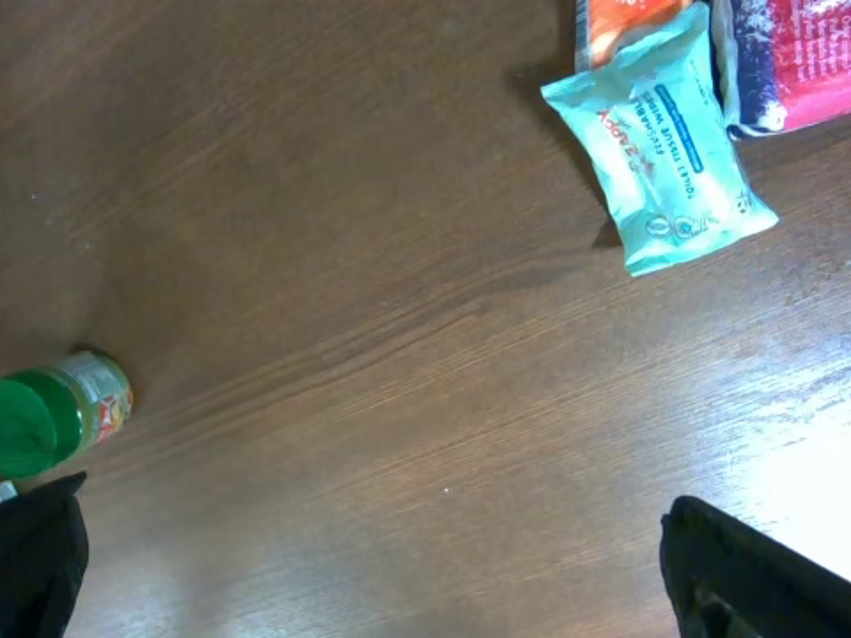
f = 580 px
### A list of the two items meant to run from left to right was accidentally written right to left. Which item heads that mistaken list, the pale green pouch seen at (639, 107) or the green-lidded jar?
the pale green pouch

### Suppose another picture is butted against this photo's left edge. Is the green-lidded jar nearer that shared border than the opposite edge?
yes

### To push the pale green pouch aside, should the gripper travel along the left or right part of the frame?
right

